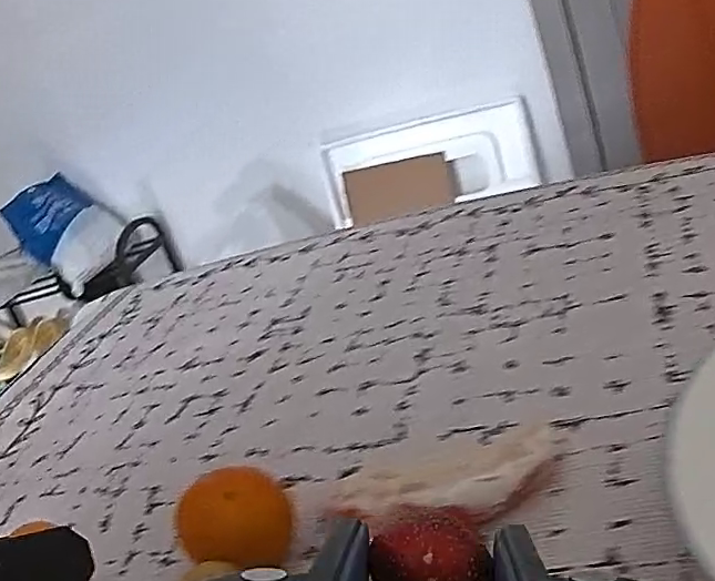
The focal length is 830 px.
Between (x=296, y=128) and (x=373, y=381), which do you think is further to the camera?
(x=296, y=128)

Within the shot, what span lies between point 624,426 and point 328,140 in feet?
5.300

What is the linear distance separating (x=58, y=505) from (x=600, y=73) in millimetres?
1512

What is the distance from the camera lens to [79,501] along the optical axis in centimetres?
36.1

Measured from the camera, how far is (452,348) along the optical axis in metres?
0.378

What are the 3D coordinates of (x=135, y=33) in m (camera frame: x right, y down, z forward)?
(-0.530, -0.607, 1.849)

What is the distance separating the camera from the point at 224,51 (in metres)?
1.815

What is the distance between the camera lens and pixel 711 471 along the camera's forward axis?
8.11 inches

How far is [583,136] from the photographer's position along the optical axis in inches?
66.35

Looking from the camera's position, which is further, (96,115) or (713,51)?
(96,115)

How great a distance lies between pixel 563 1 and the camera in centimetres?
157.6

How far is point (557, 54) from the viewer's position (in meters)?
1.628

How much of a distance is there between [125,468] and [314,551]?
5.08 inches

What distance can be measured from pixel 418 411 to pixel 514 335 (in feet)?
0.208

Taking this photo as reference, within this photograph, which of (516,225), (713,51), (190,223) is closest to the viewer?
(516,225)

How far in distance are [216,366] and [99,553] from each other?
15.1 cm

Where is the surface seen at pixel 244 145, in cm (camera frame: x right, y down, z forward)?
(-26.5, -33.7, 190.2)

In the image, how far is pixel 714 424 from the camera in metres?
0.224

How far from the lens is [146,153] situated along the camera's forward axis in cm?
197.6

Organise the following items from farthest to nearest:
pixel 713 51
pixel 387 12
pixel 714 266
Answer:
pixel 387 12, pixel 713 51, pixel 714 266

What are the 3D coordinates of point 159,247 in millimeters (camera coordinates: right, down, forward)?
(-493, -109, 2017)

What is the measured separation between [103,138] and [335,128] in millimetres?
607

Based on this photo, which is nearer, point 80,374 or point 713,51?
point 80,374
